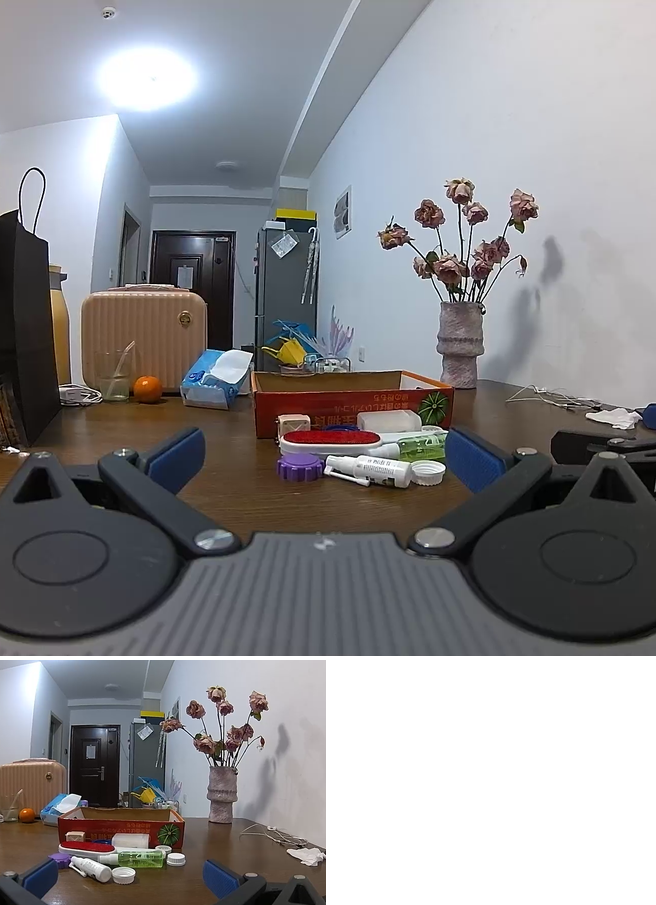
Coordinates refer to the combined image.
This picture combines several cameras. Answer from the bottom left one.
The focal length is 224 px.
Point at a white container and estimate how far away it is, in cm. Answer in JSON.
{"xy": [130, 840], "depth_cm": 51.0}
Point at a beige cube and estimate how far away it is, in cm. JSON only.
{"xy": [76, 837], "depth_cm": 53.1}
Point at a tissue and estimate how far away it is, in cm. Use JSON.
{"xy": [306, 855], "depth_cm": 44.5}
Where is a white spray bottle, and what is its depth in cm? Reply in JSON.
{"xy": [91, 868], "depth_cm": 37.7}
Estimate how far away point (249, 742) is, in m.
0.969
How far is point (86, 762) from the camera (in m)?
5.158
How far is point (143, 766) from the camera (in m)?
3.475
